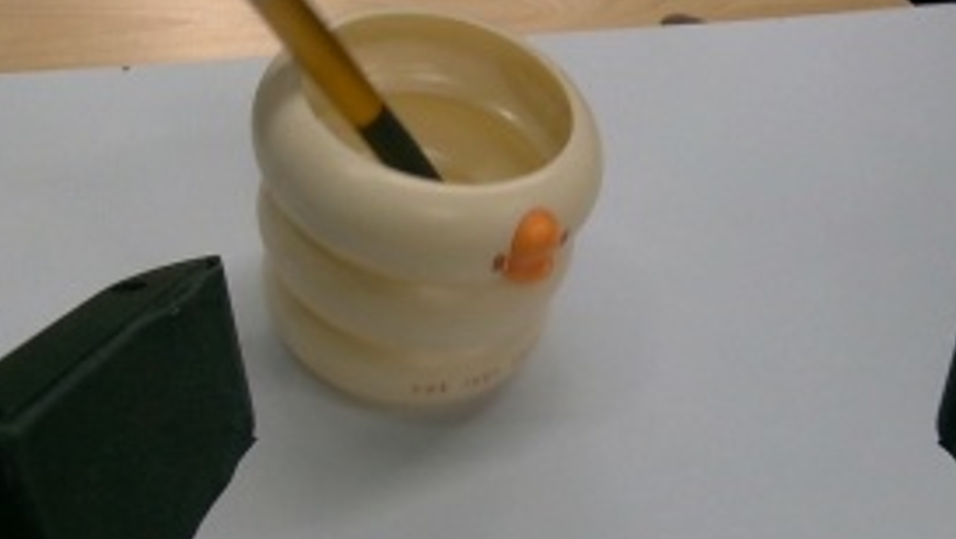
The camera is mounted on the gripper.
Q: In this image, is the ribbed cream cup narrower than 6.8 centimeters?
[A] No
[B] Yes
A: A
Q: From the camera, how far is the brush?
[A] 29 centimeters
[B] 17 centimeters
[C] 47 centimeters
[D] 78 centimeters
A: B
